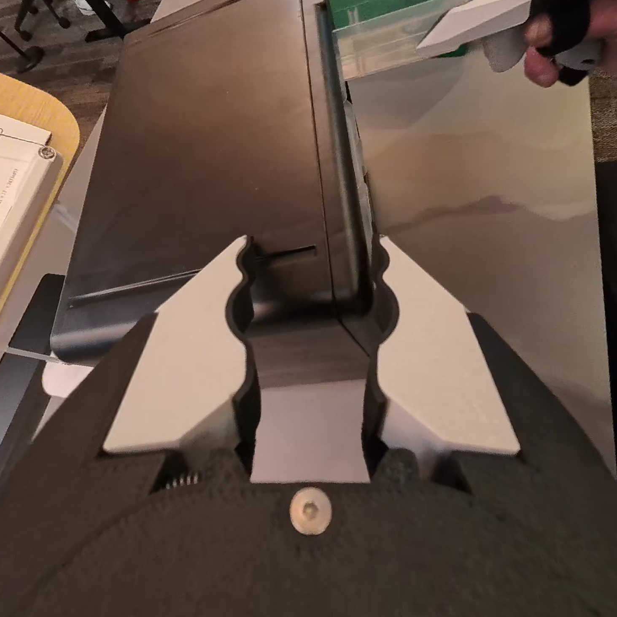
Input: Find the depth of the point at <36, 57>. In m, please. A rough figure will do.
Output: Around 2.24 m
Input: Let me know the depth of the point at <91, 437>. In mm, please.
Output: Around 66 mm
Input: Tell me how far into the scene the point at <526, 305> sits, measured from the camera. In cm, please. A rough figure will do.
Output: Around 31 cm
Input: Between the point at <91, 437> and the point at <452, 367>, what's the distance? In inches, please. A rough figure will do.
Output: Around 3 in
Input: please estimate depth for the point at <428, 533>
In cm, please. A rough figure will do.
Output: Around 5 cm
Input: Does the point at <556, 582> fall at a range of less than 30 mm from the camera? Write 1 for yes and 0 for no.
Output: 0
